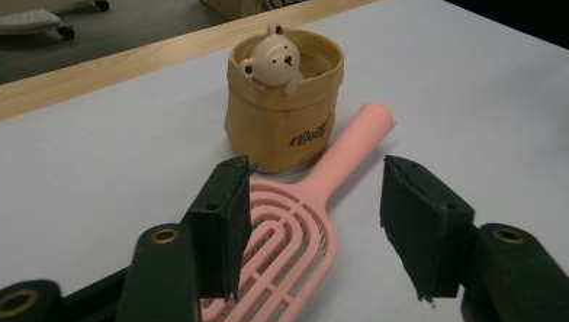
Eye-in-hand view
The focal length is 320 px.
The point at (531,308) sits 0.048 metres from the camera.
The point at (556,125) sits 0.299 metres from the camera.
The point at (476,126) sits 0.291 metres from the camera.
